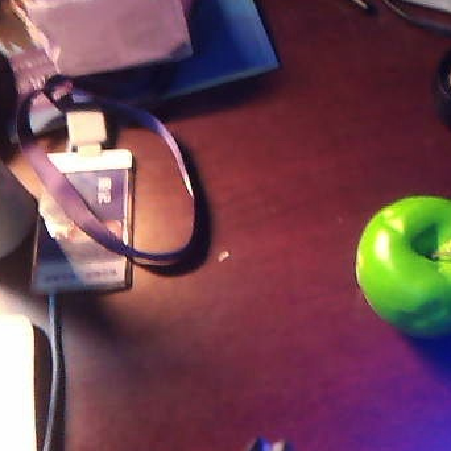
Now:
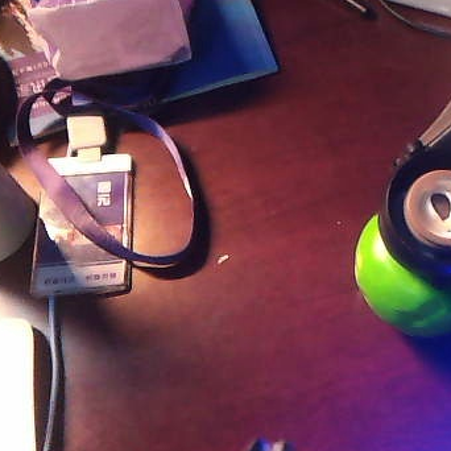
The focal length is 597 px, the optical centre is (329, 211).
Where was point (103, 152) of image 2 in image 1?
[103, 148]
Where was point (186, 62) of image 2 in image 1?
[187, 58]
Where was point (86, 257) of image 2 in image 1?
[86, 255]
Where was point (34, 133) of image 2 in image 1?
[35, 130]
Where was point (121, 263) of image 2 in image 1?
[122, 260]
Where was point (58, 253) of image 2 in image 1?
[59, 250]
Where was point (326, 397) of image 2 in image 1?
[326, 396]
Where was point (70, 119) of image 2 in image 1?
[70, 115]
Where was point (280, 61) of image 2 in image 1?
[280, 57]
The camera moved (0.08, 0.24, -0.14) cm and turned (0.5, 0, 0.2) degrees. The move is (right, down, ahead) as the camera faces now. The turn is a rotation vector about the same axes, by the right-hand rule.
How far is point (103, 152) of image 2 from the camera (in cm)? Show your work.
Match in image 1: (103, 148)
Lens distortion: small
With the camera's turn undone = (103, 148) rotated by (-0.5, 0, -0.2) degrees = (103, 154)
Shift in y = 154 - 152 = 2 px, too small to triangulate
Estimated depth: about 44.2 cm
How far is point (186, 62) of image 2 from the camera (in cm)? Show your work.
Match in image 1: (187, 58)
Lens distortion: small
With the camera's turn undone = (187, 58) rotated by (-0.5, 0, -0.2) degrees = (187, 64)
Shift in y = 64 - 62 = 2 px, too small to triangulate
Estimated depth: about 47.1 cm
